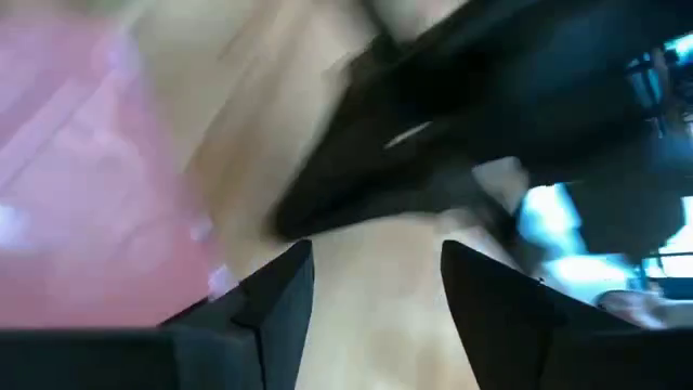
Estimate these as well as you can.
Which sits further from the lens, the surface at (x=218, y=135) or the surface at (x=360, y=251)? The surface at (x=360, y=251), it's more distant.
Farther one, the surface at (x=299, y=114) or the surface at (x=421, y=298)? That would be the surface at (x=421, y=298).
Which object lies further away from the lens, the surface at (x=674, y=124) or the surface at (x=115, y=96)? The surface at (x=115, y=96) sits farther back.
